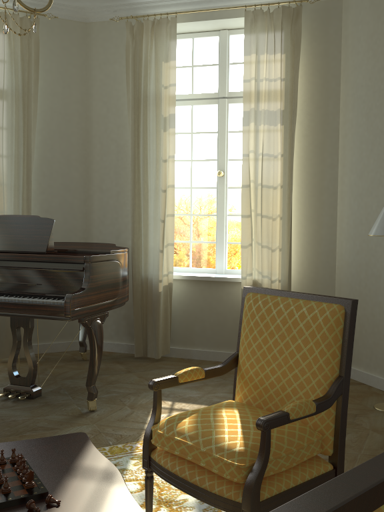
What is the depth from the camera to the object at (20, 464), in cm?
208.9
